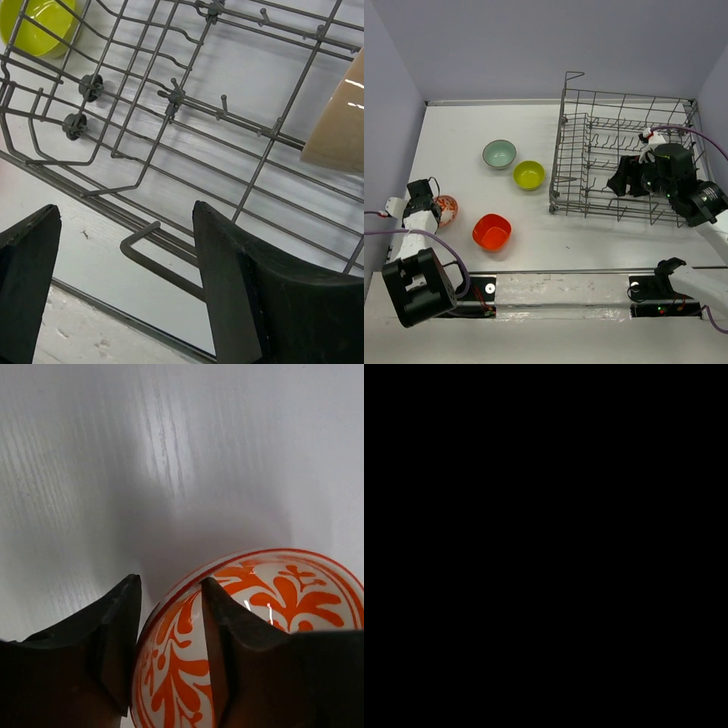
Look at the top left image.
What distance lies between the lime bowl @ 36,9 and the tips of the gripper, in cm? 39.7 centimeters
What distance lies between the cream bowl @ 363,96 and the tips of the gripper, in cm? 17.0 centimeters
